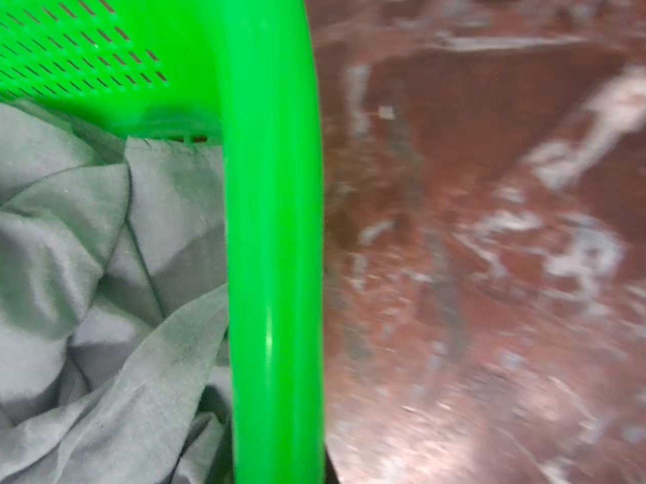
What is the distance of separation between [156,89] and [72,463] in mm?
133

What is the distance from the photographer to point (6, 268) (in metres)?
0.117

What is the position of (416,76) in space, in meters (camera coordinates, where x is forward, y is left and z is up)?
(0.153, -0.039, 0.067)

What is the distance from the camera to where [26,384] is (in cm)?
12.2

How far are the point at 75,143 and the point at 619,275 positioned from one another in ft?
0.741

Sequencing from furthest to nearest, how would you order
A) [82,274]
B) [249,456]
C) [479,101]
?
1. [479,101]
2. [82,274]
3. [249,456]

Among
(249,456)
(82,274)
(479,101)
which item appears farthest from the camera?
(479,101)

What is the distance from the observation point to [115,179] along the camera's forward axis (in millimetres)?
134

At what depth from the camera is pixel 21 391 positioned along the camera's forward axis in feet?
0.403

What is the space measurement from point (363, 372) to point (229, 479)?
0.110 meters

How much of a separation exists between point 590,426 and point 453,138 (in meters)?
0.121

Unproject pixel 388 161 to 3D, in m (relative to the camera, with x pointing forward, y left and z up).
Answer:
(0.156, -0.027, 0.034)

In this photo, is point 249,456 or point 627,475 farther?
point 627,475

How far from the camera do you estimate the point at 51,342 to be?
0.118m

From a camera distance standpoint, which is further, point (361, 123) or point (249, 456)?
point (361, 123)

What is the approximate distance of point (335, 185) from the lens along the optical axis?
0.159 m

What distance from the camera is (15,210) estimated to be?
0.122 meters

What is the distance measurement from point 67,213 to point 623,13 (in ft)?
0.752

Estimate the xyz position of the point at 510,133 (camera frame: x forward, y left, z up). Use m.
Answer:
(0.152, -0.075, 0.042)

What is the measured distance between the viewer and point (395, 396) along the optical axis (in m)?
0.164

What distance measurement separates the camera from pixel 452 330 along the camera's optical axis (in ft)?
0.526

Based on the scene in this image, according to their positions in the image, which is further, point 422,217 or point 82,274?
point 422,217

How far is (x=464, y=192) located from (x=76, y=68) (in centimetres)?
15.9
